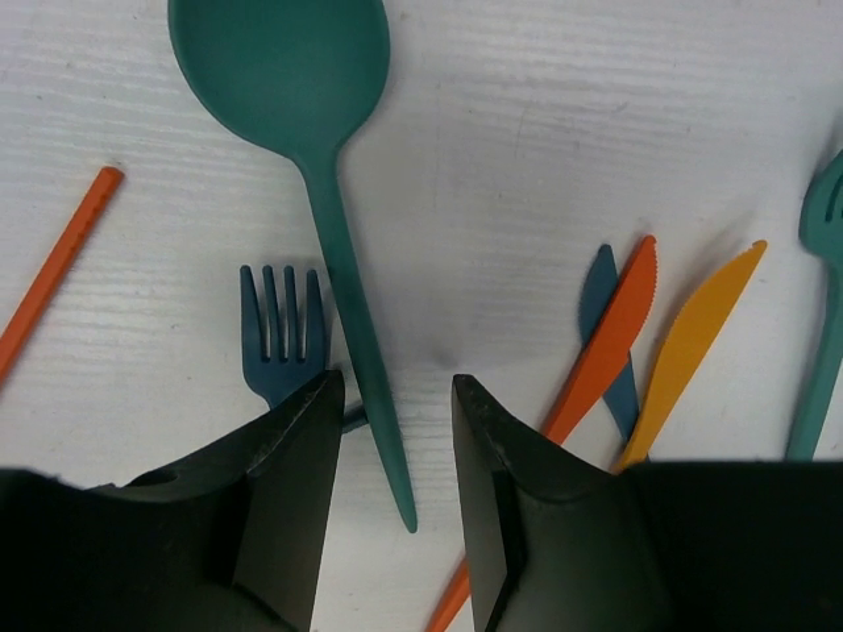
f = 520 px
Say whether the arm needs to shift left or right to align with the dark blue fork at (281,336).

left

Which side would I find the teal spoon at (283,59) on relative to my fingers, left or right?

left

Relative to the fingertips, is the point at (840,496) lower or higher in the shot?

Lower.

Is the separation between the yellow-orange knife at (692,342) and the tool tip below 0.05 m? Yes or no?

No.

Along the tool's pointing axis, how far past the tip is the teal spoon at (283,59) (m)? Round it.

0.03

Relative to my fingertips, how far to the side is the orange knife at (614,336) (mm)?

64 right

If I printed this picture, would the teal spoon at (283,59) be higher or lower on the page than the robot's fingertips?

Higher.

